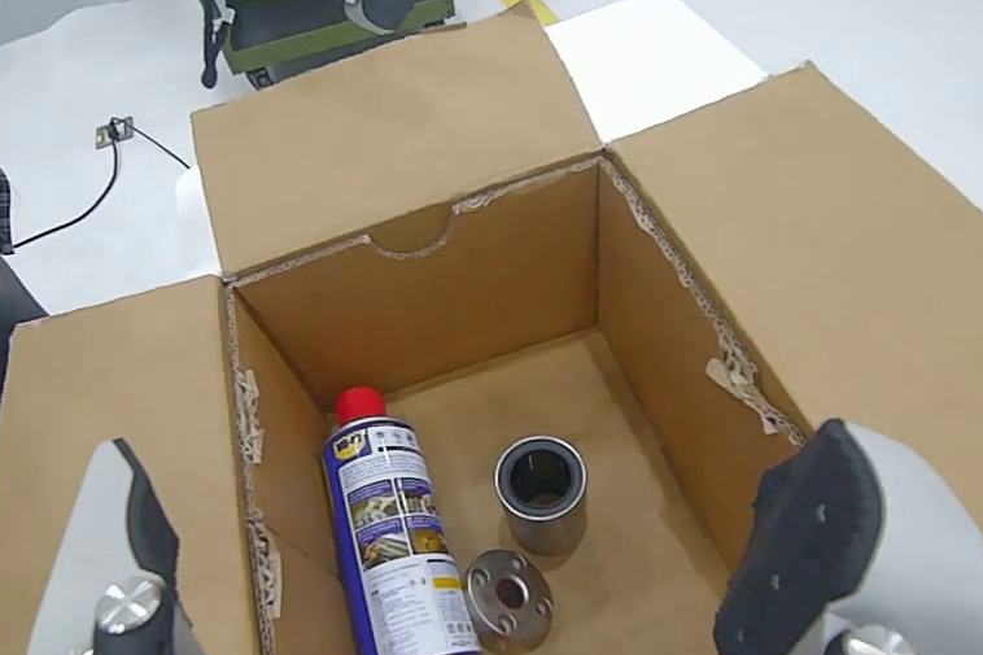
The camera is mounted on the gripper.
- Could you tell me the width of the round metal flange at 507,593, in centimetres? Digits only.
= 5.0
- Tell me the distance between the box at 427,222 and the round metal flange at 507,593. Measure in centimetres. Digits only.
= 22.0
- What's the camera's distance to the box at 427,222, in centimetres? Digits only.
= 35.5
